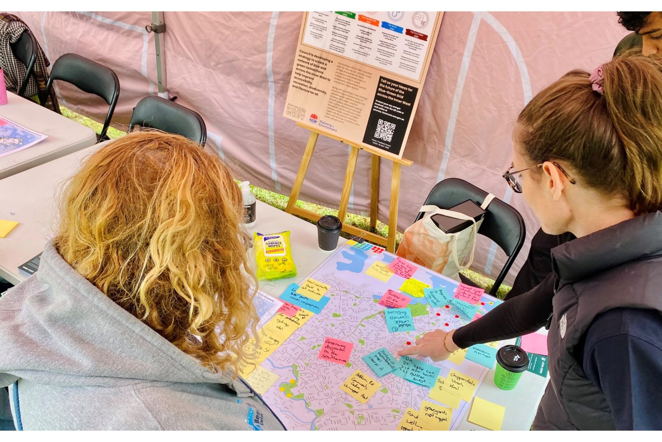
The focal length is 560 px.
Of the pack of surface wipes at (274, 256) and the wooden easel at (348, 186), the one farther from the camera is the wooden easel.
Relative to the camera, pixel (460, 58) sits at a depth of two hundred thirty-seven centimetres.
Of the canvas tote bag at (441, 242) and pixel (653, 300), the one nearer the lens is pixel (653, 300).
